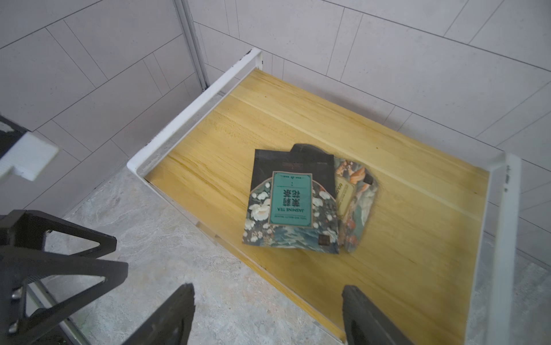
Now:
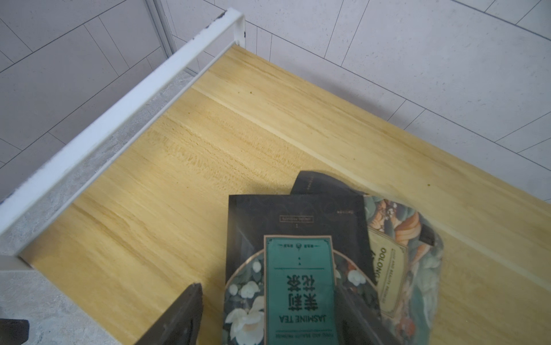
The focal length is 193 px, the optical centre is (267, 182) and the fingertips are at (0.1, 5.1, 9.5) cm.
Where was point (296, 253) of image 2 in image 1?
[290, 180]
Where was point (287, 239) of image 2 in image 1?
[286, 173]
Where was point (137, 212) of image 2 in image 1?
[201, 159]
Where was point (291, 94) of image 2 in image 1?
[291, 97]
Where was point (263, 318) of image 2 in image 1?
[269, 209]
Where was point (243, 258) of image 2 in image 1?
[260, 181]
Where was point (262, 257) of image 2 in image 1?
[270, 180]
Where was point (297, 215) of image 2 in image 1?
[293, 163]
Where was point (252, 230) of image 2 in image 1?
[266, 168]
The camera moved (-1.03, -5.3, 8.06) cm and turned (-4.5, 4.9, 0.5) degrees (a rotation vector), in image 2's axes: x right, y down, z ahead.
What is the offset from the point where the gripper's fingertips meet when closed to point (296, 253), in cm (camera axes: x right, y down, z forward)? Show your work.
Same point in image 1: (290, 180)
Lens distortion: small
With the camera's turn undone = (290, 180) rotated by (4.5, -4.9, -0.5) degrees = (273, 165)
Parallax in y = 165 - 253 = -88 px
Pixels from centre = 165 - 182 = -17 px
Depth = (focal length * move down - pixels from centre * move ahead) / parallax = (193 * (-5.3) - (-17) * 8.06) / (-88) = (-1022.9 - (-137.02)) / (-88) = -885.88 / (-88) = 10.1 cm
Right of the camera ≈ 1.5 cm
Down from the camera ≈ 3.4 cm
From the fingertips = (right, down, depth) - fingertips = (1.5, 3.4, 10.1) - (0.1, 5.1, 9.5) = (1.4, -1.7, 0.6) cm
If I closed now, would that point be between the fingertips? maybe
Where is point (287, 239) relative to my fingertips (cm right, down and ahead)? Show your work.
Same point in image 1: (286, 173)
Lens distortion: small
With the camera's turn undone = (286, 173) rotated by (4.5, -4.9, -0.5) degrees = (269, 158)
Parallax in y = 158 - 239 = -81 px
Pixels from centre = 158 - 182 = -24 px
Depth = (focal length * move down - pixels from centre * move ahead) / parallax = (193 * (-5.3) - (-24) * 8.06) / (-81) = (-1022.9 - (-193.44)) / (-81) = -829.46 / (-81) = 10.2 cm
Right of the camera ≈ 1.1 cm
Down from the camera ≈ 2.8 cm
From the fingertips = (right, down, depth) - fingertips = (1.1, 2.8, 10.2) - (0.1, 5.1, 9.5) = (1.0, -2.3, 0.7) cm
If I closed now, would that point be between the fingertips? no
